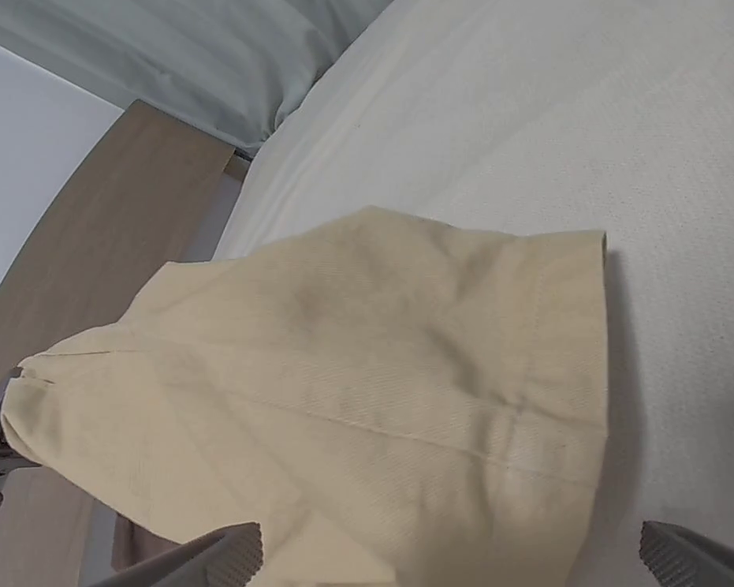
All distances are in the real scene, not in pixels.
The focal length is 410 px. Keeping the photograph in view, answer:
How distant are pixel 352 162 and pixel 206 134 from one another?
1139 millimetres

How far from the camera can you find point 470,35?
1.175ft

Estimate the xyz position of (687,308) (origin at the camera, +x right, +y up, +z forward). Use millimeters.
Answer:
(97, -3, 100)

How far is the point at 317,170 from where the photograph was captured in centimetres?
57.5

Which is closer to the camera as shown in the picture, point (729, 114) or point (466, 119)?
point (729, 114)

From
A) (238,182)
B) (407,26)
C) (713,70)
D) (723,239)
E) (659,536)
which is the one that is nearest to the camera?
(659,536)

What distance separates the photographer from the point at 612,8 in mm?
193

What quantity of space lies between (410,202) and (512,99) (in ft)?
0.321

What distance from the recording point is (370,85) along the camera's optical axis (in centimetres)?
58.4

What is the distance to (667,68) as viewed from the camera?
14.0 cm

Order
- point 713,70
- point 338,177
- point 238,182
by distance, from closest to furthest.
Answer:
1. point 713,70
2. point 338,177
3. point 238,182

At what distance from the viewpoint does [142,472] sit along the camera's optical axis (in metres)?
0.187

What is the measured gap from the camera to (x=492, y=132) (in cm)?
23.8

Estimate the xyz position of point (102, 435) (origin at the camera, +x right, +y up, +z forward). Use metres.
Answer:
(-0.151, -0.075, 0.205)

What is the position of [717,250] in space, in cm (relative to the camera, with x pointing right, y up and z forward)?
(10.8, 1.6, 9.8)

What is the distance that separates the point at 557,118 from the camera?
19.1 cm

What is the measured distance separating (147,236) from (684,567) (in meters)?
1.286

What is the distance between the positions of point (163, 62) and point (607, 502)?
153.6cm

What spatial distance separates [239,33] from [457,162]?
1169mm

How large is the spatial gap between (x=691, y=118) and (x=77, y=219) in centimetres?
128.6

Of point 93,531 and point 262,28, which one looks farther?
point 262,28

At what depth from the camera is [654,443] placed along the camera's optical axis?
0.308ft
